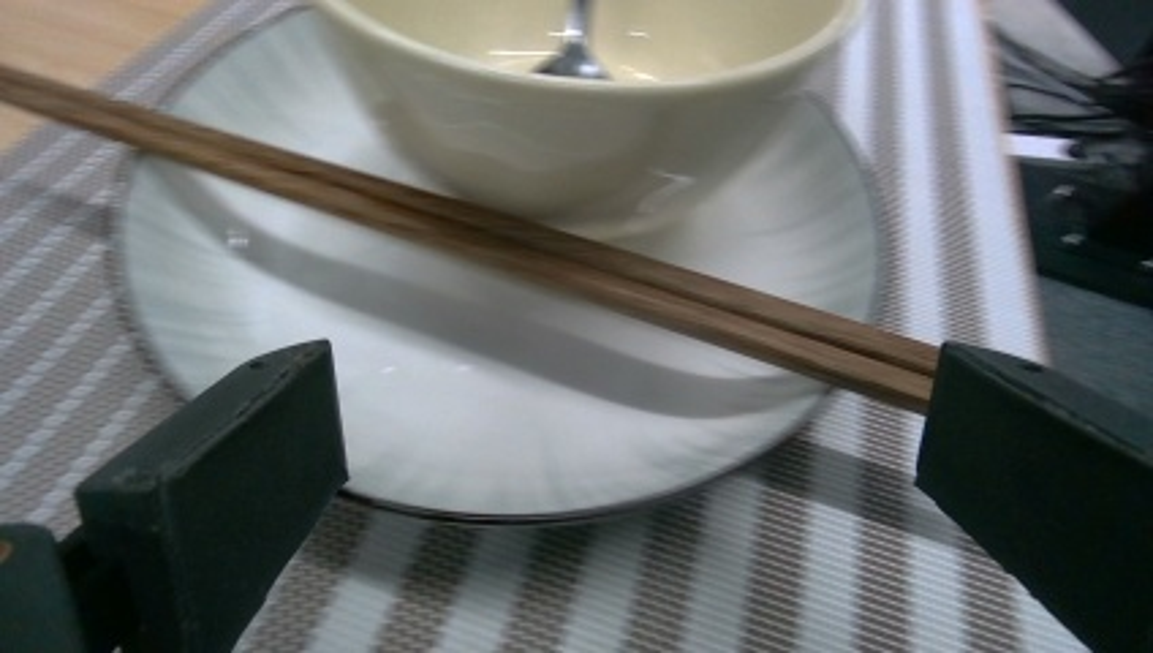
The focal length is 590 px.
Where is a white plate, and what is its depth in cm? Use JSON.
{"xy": [539, 412], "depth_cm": 13.4}
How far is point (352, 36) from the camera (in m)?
0.100
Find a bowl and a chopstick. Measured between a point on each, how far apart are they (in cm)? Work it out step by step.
Bowl: pixel (575, 153), depth ≈ 10.7 cm
Chopstick: pixel (795, 336), depth ≈ 11.5 cm
Difference in the image plane ≈ 5.4 cm
Depth difference = 11.5 - 10.7 = 0.8 cm
Straight-line distance = sqrt(difference in the image plane^2 + depth difference^2) = sqrt(5.4^2 + 0.8^2) = 5.5 cm
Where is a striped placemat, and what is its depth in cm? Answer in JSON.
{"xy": [806, 559], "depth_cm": 12.7}
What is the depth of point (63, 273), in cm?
15.2
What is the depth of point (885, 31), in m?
0.257
